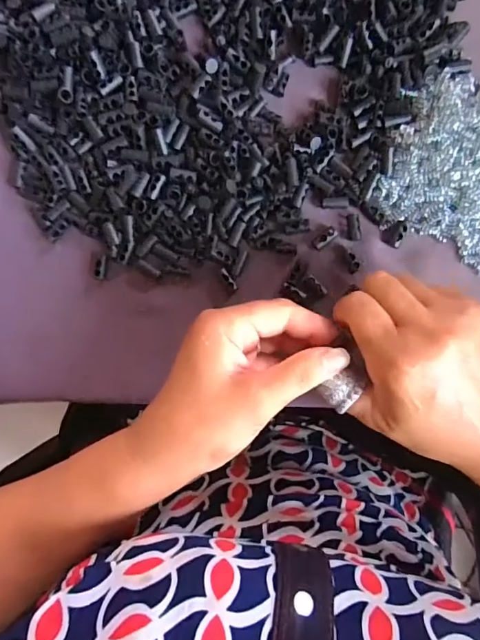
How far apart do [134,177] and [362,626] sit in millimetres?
292

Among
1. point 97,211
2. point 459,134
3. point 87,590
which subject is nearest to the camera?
point 87,590

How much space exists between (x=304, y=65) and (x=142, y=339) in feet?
0.748

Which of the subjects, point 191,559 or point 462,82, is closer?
point 191,559

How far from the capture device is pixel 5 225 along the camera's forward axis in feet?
1.098

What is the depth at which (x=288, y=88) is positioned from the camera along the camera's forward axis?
1.048 ft

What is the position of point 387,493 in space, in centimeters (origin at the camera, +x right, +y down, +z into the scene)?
(12.6, 14.7, 38.0)

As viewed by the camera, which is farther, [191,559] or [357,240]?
[357,240]

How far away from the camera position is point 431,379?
227 mm

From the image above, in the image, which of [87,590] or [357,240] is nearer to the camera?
[87,590]

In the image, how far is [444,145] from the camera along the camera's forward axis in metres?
0.294

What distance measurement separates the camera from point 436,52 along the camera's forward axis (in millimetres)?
300

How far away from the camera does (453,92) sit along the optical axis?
296 mm

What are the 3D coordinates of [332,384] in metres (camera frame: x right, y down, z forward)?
(0.053, 0.037, 0.256)

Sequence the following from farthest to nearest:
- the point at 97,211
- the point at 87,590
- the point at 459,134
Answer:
the point at 97,211
the point at 459,134
the point at 87,590

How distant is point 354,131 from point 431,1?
0.104 meters

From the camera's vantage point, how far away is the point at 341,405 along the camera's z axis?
0.841ft

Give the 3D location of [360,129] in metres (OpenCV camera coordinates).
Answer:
(0.084, -0.132, 0.312)

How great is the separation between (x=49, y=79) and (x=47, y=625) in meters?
0.327

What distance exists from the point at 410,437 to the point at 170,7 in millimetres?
327

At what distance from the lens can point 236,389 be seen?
23.0cm

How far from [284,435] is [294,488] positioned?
8.4 centimetres

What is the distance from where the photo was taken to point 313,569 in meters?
0.235
